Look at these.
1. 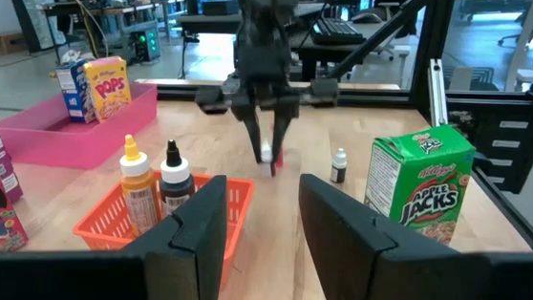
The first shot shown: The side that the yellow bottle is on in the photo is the left.
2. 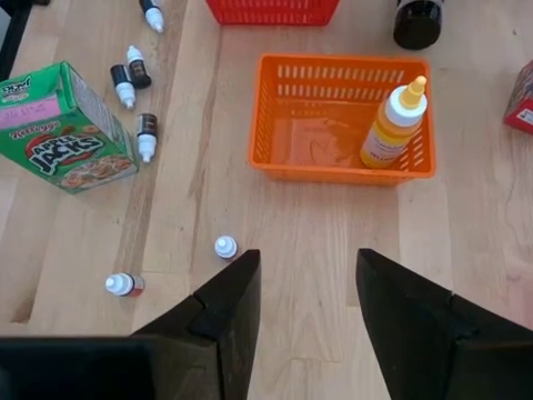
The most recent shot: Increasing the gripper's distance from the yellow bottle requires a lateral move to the left.
